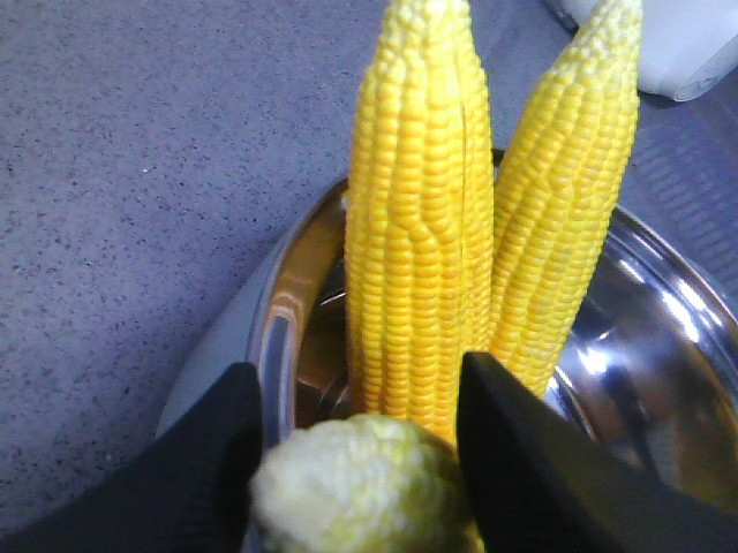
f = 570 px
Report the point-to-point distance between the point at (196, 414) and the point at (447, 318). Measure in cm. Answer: The distance is about 9.8cm.
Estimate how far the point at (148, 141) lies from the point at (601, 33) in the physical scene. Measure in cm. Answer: 24.8cm
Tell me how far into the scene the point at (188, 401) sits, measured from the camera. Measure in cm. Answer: Somewhere near 19.9cm.
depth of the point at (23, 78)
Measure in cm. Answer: About 32.0cm from the camera.
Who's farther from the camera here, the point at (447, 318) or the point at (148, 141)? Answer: Looks like the point at (148, 141).
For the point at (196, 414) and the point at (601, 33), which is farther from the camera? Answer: The farther one is the point at (601, 33).
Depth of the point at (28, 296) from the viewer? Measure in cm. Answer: It's about 25.9cm away.
